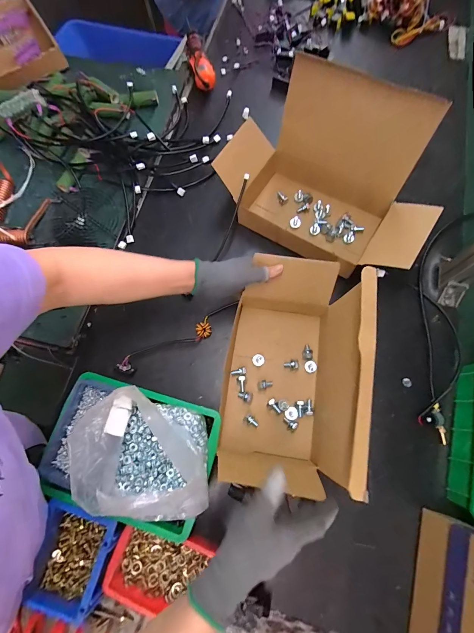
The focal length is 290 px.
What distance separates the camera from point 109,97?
0.720 m

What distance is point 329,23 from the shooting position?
844 millimetres

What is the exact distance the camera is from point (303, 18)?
34.39 inches

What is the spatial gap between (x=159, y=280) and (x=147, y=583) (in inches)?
17.26

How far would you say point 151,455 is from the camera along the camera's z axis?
435 millimetres

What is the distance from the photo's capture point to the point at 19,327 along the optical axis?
291mm

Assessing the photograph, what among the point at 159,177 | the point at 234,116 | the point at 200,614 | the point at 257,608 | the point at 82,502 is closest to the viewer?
the point at 200,614

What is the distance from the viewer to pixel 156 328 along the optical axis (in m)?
0.582

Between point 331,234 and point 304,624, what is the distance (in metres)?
0.646

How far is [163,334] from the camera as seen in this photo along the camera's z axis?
22.81 inches

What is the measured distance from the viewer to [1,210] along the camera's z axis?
63.8cm

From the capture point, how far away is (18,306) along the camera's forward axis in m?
0.272

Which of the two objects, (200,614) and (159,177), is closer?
(200,614)

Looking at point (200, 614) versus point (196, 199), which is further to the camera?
point (196, 199)

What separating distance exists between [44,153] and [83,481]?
0.708m

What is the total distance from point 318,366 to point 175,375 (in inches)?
10.34

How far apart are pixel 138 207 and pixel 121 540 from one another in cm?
62.2

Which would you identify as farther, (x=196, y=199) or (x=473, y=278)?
(x=196, y=199)

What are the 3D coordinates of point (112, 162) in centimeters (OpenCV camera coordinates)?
(-29.0, -35.7, 67.7)

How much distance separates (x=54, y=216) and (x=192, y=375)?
0.463 m

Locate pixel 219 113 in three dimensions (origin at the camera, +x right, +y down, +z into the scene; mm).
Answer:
(-44, -513, 736)

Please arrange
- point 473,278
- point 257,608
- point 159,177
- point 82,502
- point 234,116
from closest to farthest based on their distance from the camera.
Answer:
point 82,502, point 257,608, point 473,278, point 159,177, point 234,116

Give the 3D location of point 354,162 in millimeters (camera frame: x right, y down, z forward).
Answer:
(226, -296, 559)
